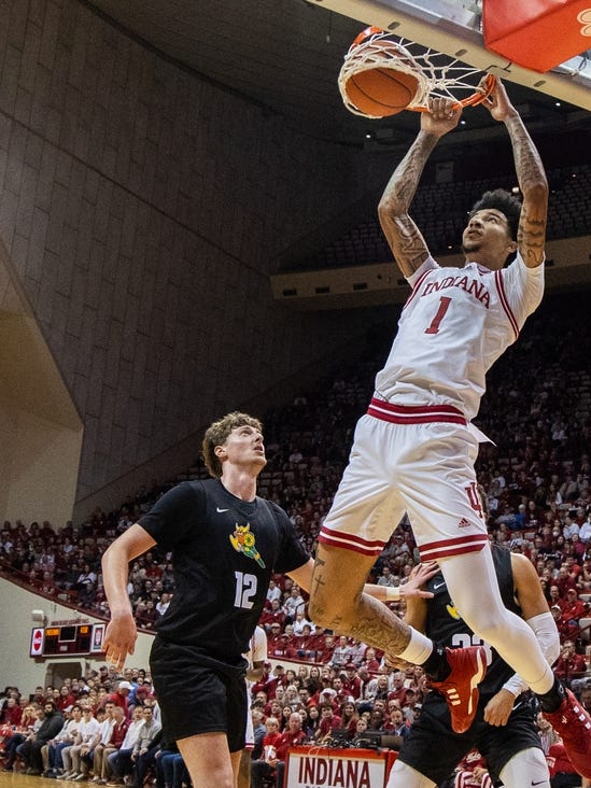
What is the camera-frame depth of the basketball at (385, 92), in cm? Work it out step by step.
Edge pixels: (342, 90), (419, 87)
Actual size across the view: about 32.8 cm
Apparent size = sqrt((419 - 342)^2 + (90 - 87)^2) = 77 px
Focal length: about 1240 px
Depth = focal length * actual size / apparent size = 1240 * 32.8 / 77 = 528.2 cm
